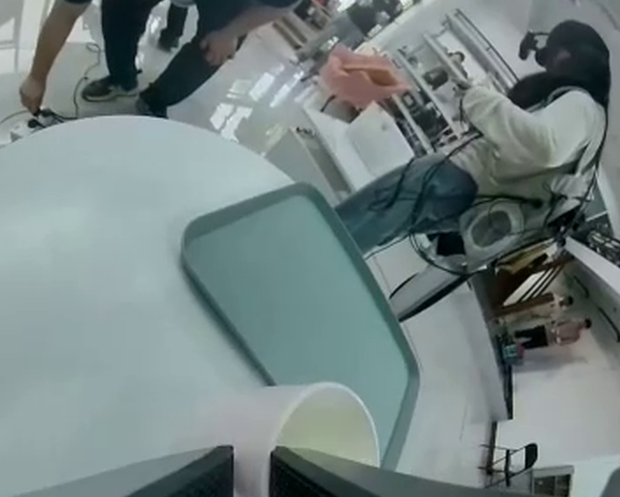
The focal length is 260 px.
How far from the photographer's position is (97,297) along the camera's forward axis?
0.421 ft

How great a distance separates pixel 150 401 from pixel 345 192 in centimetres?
120.2

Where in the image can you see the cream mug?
(310, 418)

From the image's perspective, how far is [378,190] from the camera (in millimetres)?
915

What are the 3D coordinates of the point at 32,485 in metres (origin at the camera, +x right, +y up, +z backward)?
(-0.135, -0.110, -0.050)

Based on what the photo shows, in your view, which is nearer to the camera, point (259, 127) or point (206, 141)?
point (206, 141)

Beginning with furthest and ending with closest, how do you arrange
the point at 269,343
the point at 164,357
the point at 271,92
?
the point at 271,92, the point at 269,343, the point at 164,357

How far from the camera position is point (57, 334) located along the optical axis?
0.332ft

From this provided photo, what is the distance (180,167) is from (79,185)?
9.3 cm

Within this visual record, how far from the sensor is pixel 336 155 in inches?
48.83

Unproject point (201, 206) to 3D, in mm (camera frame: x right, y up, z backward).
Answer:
(-94, 40, -226)

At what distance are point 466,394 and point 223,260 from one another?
11.310 ft

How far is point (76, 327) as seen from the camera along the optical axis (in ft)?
0.364

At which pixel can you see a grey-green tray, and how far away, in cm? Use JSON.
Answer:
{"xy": [295, 302], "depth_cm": 25.6}

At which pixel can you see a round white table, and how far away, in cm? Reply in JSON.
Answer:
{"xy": [25, 329], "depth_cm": 8.9}

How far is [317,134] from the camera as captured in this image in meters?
1.279

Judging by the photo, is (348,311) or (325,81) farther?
(325,81)

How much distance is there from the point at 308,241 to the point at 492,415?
181.50 inches

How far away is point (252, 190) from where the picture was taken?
28.7cm

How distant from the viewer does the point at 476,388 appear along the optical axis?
296.8 centimetres
